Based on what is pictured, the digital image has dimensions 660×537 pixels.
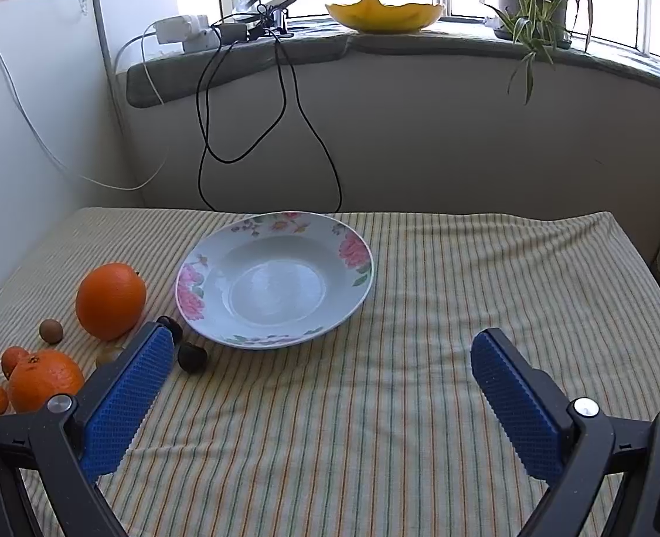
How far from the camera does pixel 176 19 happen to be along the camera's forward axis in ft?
1.525

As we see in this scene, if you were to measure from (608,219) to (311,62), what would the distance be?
46.6cm

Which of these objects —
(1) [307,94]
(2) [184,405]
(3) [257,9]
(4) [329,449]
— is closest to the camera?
(4) [329,449]

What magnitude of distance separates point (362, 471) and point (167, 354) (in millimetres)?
155

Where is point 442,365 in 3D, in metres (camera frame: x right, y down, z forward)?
(0.084, 0.074, 0.256)

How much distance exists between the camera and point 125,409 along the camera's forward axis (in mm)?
75

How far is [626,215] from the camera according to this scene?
537mm

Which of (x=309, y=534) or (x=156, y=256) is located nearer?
(x=309, y=534)

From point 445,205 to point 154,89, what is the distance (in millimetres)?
549

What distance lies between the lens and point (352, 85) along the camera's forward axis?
484 mm

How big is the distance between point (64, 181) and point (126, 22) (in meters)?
0.343

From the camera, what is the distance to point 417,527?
0.548ft

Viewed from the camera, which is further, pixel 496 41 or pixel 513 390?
pixel 496 41

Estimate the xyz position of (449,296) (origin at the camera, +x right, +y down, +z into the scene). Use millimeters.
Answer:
(107, 26, 310)

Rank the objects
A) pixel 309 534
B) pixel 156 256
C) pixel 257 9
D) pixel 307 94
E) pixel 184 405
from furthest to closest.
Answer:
1. pixel 257 9
2. pixel 307 94
3. pixel 156 256
4. pixel 184 405
5. pixel 309 534

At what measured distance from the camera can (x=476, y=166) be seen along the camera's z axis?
537 mm

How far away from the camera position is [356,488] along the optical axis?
19.1 centimetres

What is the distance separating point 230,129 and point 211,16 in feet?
2.416

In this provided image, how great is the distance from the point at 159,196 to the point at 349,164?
0.390 meters

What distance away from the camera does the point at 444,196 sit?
583mm

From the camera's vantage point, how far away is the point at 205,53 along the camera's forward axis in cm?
47.8

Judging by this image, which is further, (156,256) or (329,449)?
(156,256)

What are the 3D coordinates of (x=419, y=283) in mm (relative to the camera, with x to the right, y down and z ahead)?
(82, 15, 325)
